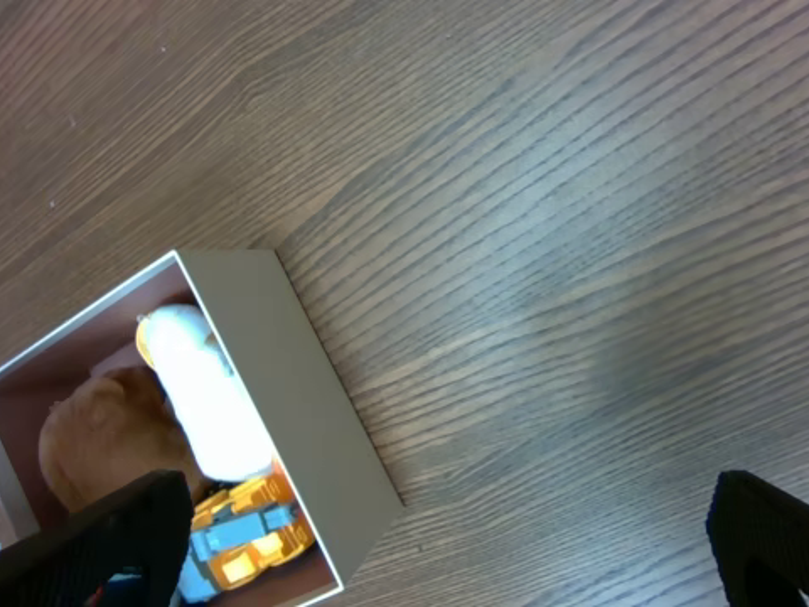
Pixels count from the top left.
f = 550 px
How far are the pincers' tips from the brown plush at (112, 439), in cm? Around 31.3 centimeters, I'd say.
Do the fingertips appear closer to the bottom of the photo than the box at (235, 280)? Yes.
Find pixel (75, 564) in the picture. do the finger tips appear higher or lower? In the picture, the finger tips appear higher than pixel (75, 564).
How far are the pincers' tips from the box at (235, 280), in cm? Around 25.0 centimeters, I'd say.
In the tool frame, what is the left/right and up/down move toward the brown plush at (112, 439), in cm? It's 20.2 centimeters left and 14.2 centimeters down in the gripper's frame.
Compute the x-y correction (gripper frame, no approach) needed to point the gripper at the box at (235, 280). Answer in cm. Aligning the claw with the box at (235, 280) in the gripper frame takes 11.9 centimeters left and 4.7 centimeters down.
